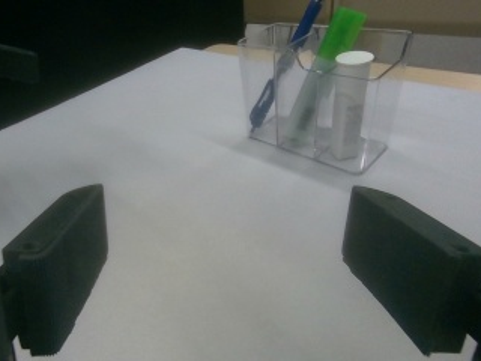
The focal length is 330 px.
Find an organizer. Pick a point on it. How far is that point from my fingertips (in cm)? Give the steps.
Where the fingertips would meet: pixel (220, 199), depth ≈ 11.2 cm
Organizer: pixel (334, 130), depth ≈ 26.9 cm
Ahead = object depth - fingertip depth = 26.9 - 11.2 = 15.7 cm
Right of the fingertips ≈ 10.6 cm
Down from the fingertips ≈ -4.8 cm
Straight-line distance = √(ahead² + right² + down²) = √(15.7² + 10.6² + (-4.8)²) = 19.5 cm
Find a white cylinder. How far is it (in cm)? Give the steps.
Location: (353, 60)
Edges: (348, 157), (355, 51)
Apparent size = √((355 - 348)² + (157 - 51)²) = 106 px
Real size ≈ 8.4 cm
Depth = focal length × real size / apparent size = 330 × 8.4 / 106 = 26.2 cm
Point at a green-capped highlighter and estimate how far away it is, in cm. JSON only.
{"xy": [346, 23], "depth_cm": 25.8}
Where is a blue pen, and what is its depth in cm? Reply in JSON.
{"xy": [260, 109], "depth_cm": 31.9}
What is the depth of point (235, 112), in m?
0.41
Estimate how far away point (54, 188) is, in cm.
34.3
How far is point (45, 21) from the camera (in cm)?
86.5
